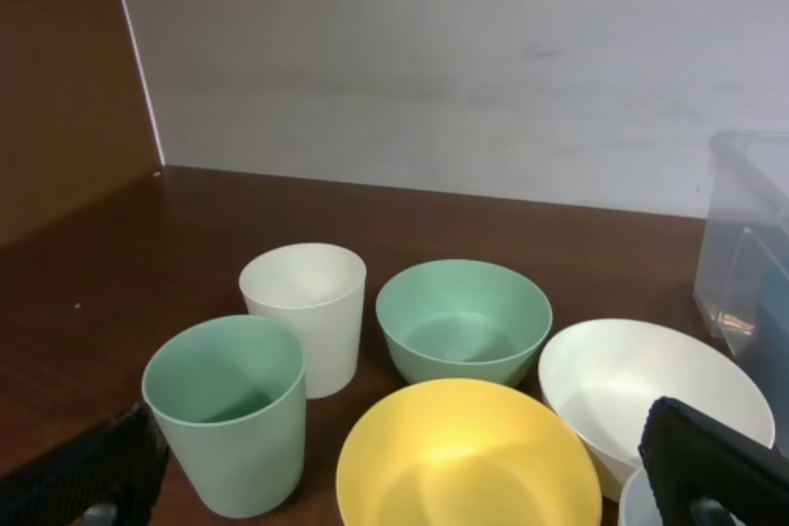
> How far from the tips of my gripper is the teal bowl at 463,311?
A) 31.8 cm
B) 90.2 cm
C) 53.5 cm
A) 31.8 cm
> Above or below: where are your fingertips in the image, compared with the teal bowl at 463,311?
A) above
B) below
B) below
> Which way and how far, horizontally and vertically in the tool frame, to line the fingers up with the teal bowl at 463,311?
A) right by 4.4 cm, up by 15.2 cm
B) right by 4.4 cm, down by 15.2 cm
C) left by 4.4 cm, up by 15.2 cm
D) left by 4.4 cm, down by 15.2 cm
B) right by 4.4 cm, down by 15.2 cm
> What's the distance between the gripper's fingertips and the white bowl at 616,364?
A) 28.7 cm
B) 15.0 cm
A) 28.7 cm
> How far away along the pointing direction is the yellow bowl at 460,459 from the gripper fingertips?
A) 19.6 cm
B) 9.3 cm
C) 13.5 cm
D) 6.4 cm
C) 13.5 cm
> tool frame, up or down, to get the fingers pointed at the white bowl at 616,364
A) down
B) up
A) down
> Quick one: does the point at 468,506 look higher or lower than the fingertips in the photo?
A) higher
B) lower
B) lower
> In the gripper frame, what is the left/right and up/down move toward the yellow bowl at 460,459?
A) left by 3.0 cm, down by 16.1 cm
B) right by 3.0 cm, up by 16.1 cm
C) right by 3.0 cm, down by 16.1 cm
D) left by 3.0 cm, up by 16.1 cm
C) right by 3.0 cm, down by 16.1 cm
